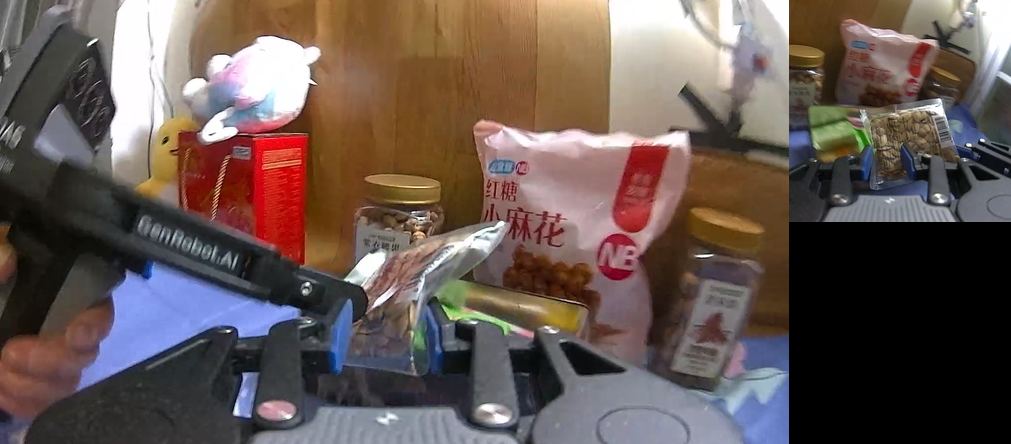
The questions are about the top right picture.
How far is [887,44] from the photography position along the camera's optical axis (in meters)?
0.32

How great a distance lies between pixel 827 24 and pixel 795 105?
17.5 cm

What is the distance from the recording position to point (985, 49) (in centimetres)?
57.9

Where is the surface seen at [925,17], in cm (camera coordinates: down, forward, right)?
(-24.4, 38.6, 6.9)

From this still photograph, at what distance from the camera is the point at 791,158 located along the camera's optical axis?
21.6 centimetres

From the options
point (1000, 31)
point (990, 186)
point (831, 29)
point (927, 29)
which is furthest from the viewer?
point (1000, 31)

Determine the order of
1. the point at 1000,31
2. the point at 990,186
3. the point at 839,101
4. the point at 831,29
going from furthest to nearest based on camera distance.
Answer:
the point at 1000,31
the point at 839,101
the point at 831,29
the point at 990,186

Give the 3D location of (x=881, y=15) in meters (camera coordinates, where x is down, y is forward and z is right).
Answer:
(-0.211, 0.326, -0.039)

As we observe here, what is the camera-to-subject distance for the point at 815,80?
10.21 inches

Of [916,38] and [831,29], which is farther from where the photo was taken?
[916,38]

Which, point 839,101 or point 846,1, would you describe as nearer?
point 846,1

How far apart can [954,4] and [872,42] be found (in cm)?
29.1

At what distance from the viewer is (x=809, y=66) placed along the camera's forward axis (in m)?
0.24

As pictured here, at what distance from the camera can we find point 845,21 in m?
0.29

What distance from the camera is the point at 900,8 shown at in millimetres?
337

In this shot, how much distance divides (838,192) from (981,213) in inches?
2.27

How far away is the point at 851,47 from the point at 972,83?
505 millimetres

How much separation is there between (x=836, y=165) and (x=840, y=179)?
15 mm

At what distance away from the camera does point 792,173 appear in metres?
0.07

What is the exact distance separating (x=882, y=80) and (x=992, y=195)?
30.6cm

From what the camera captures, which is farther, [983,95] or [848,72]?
[983,95]

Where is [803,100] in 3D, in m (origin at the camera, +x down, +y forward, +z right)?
(-0.018, 0.258, -0.169)

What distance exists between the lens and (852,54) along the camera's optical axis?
307mm
